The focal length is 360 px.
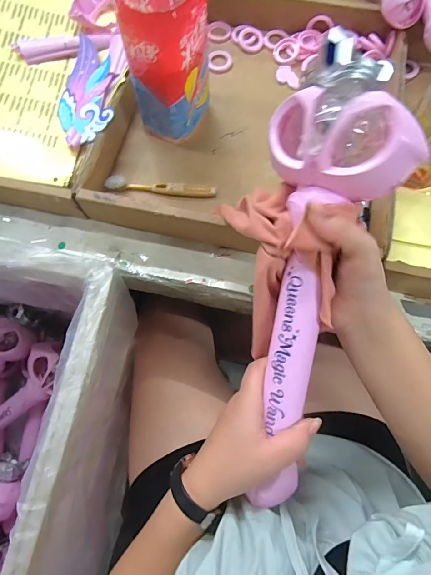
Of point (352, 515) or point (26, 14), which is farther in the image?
point (26, 14)

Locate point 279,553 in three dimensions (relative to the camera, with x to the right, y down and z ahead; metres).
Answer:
(0.045, 0.186, 0.255)

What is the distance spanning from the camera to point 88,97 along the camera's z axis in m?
0.456

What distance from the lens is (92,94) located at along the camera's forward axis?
1.502 feet

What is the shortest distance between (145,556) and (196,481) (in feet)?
0.244

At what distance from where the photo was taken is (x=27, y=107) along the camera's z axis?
45.5 centimetres

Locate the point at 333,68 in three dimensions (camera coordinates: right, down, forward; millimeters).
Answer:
(87, -161, 268)

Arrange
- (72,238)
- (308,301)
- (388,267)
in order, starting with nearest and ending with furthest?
1. (308,301)
2. (388,267)
3. (72,238)

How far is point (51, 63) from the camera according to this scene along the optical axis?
0.479 m

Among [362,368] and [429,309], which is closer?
[362,368]

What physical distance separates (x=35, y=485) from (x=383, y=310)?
350mm

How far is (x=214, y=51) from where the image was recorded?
1.744ft

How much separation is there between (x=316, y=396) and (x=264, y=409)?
0.754ft

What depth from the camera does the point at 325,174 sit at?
0.269m

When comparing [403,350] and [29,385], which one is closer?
[403,350]

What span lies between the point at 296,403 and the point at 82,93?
1.460ft

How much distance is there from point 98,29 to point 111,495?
70.6 centimetres

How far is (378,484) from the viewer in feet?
1.275

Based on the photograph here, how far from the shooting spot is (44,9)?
502 millimetres

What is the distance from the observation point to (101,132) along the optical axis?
433 mm

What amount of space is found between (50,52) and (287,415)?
0.527 meters

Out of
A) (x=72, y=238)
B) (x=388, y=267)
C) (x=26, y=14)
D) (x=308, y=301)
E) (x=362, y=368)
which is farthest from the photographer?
(x=26, y=14)

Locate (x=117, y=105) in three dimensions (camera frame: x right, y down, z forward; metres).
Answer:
(-0.122, -0.228, 0.455)
